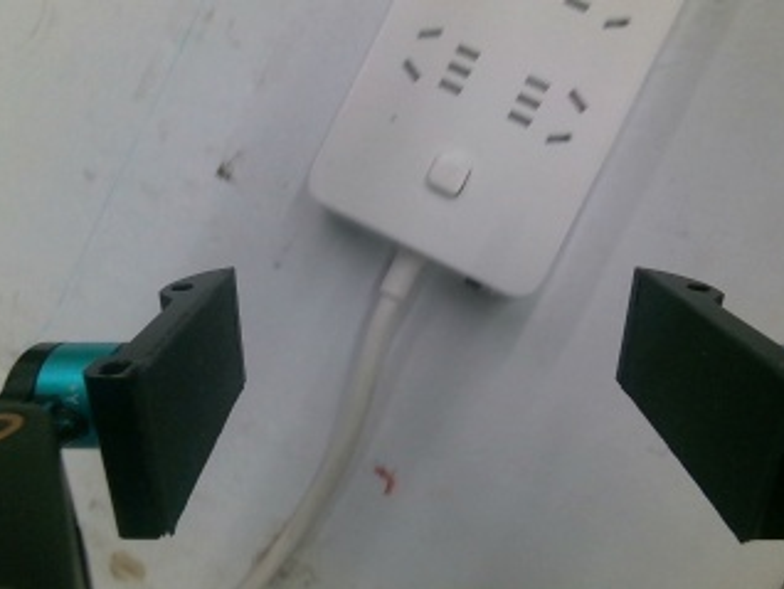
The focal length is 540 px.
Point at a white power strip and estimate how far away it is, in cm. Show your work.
Pixel: (477, 124)
Opposite edges: (377, 42), (605, 155)
Size in pixels = √((605 - 377)² + (155 - 42)²) = 254 px
Actual size ≈ 8.4 cm
Depth = focal length × actual size / size in pixels = 540 × 8.4 / 254 = 17.9 cm
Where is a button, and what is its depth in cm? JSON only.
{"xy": [452, 166], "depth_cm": 17.5}
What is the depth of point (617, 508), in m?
0.198
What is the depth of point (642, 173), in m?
0.199
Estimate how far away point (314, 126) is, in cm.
21.0
